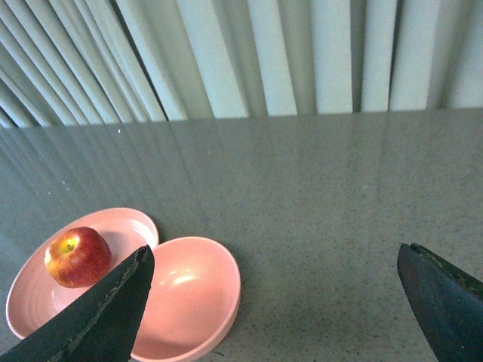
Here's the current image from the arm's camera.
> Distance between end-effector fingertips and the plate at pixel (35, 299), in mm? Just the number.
412
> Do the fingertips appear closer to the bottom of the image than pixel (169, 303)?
no
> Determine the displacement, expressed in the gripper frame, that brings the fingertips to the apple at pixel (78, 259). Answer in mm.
left by 205, then down by 187, then forward by 187
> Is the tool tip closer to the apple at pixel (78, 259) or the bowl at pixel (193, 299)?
bowl
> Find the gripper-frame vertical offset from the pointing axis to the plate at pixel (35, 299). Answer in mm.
down by 250
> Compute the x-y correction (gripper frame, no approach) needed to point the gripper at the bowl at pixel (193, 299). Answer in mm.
left by 64, then down by 216
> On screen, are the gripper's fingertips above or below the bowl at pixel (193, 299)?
above
